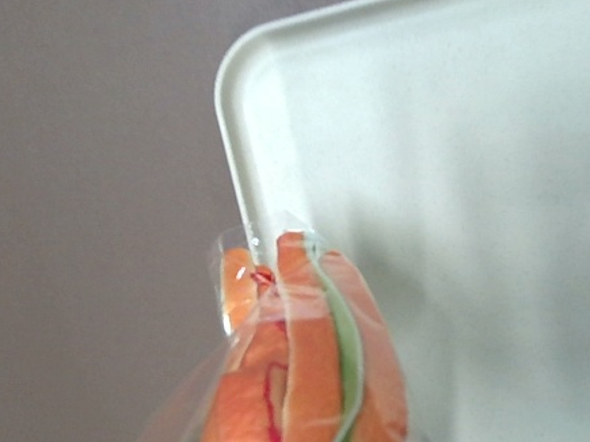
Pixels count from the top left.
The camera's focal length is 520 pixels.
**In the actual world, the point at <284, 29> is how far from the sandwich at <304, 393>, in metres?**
It comes to 0.197 metres.

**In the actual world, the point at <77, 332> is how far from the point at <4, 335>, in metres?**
It comes to 0.050 metres.

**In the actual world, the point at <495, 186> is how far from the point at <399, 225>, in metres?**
It comes to 0.050 metres.

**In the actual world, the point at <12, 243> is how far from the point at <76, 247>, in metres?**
It comes to 0.041 metres.

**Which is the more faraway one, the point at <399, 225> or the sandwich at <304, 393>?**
The point at <399, 225> is deeper.

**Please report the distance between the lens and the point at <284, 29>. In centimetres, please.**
I'd estimate 25.8 centimetres.

